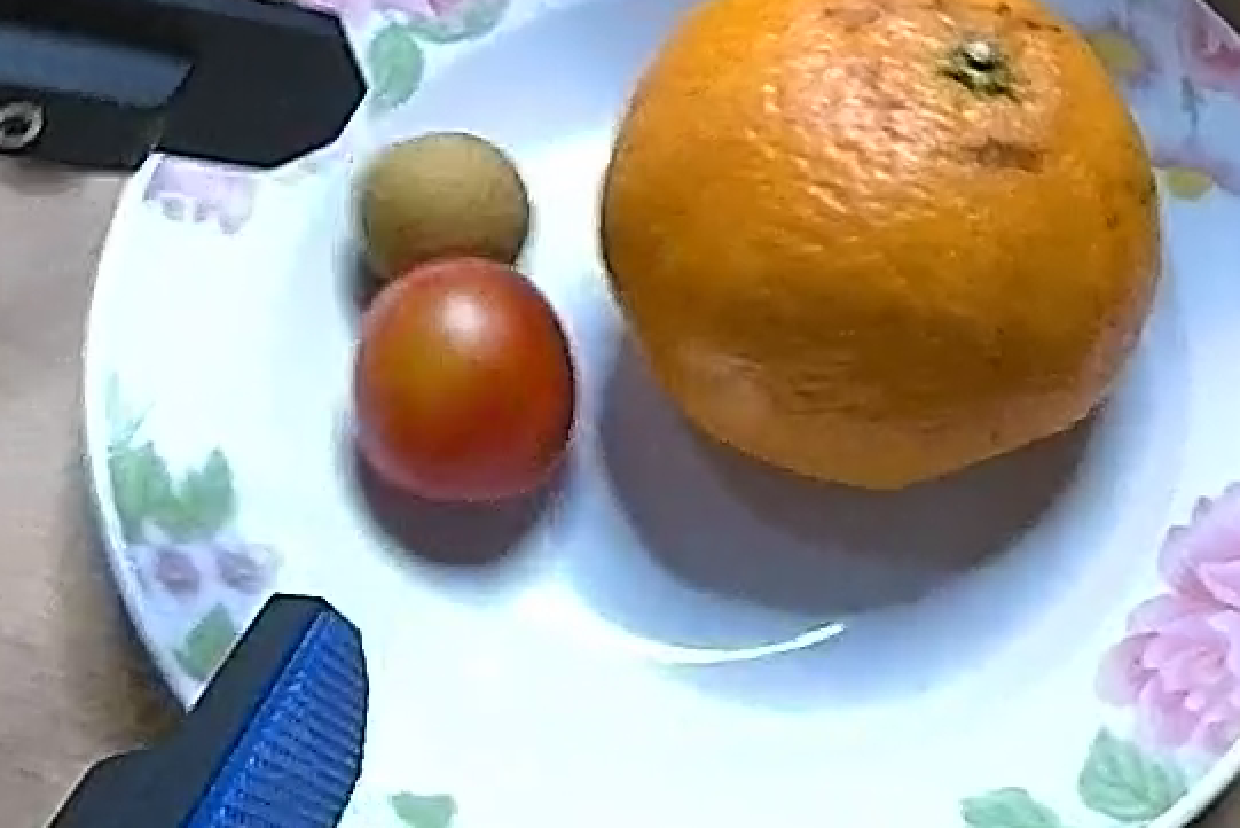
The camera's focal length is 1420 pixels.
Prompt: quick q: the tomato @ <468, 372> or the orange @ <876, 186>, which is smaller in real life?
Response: the tomato

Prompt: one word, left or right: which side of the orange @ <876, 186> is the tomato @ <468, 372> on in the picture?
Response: left

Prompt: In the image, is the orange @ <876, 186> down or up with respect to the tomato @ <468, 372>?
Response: up

